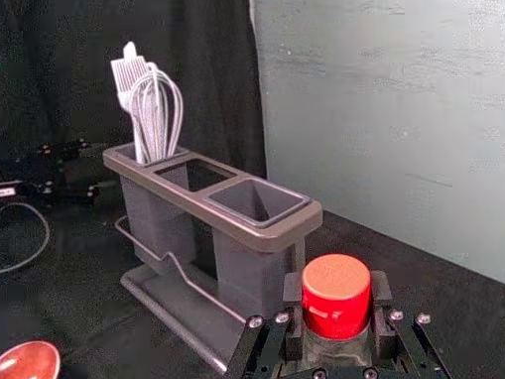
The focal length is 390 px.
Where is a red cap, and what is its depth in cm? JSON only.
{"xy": [335, 295], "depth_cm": 13.4}
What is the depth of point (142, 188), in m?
0.359
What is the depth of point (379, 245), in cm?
51.0
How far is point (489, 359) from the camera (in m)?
0.345
